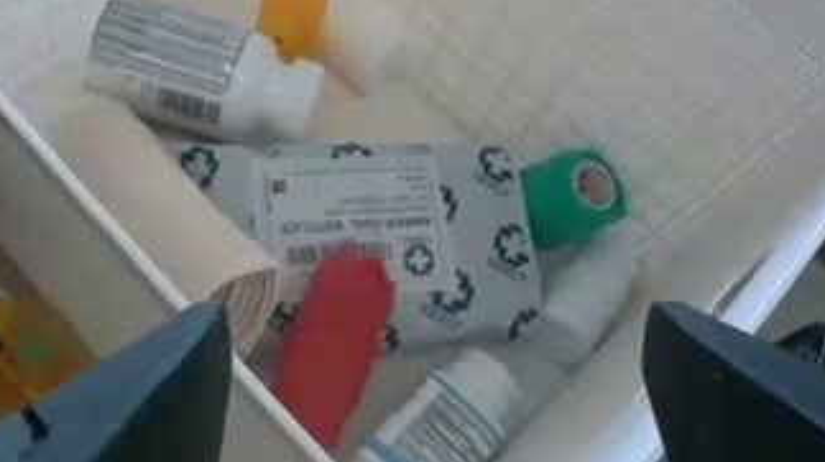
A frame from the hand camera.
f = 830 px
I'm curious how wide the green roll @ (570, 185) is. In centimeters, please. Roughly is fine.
5
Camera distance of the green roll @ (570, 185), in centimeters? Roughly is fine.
44
